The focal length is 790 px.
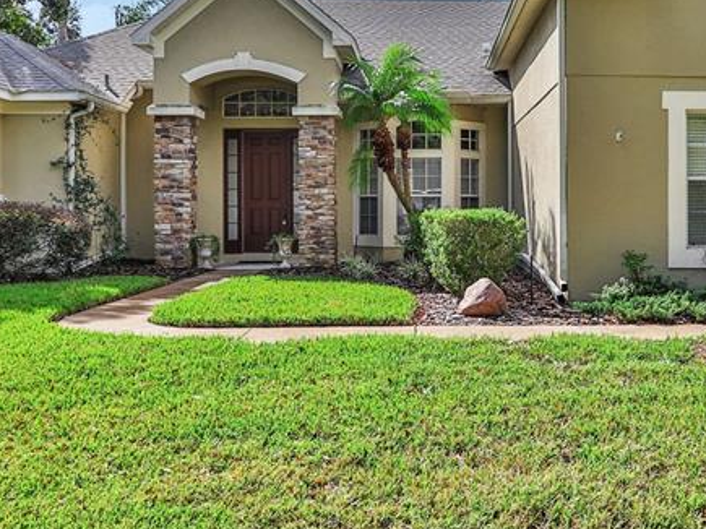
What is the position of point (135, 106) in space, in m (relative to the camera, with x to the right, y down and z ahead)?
(-4.39, -3.33, 17.11)

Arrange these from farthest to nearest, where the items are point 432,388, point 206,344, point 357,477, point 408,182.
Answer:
point 408,182
point 206,344
point 432,388
point 357,477

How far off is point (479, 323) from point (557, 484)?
14.6 ft

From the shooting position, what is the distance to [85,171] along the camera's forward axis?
51.3 ft

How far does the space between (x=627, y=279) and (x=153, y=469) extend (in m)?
6.63

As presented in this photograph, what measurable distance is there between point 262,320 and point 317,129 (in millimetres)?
6140

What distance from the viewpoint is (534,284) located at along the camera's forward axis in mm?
11708

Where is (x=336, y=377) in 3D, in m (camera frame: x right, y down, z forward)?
(-0.09, 0.93, 6.79)

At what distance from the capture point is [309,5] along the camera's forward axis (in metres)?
14.0

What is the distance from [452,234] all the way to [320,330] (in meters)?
2.66

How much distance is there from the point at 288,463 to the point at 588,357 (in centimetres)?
318

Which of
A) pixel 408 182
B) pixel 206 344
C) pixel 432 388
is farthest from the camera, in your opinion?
pixel 408 182

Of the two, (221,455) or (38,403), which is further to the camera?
(38,403)

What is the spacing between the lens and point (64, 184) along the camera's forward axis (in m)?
15.4

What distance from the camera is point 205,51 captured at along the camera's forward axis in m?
14.6

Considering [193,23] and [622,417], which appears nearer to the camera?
[622,417]

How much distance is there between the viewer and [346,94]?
13.4 meters

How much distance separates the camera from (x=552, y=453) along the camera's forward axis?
5.16m

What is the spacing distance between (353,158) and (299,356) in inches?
320

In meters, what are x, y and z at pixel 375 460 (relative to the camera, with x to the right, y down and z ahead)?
(0.18, 1.24, 5.21)

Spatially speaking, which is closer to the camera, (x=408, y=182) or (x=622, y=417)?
(x=622, y=417)

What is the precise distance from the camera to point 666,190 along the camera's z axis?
32.1 ft

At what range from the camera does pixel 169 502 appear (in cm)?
499
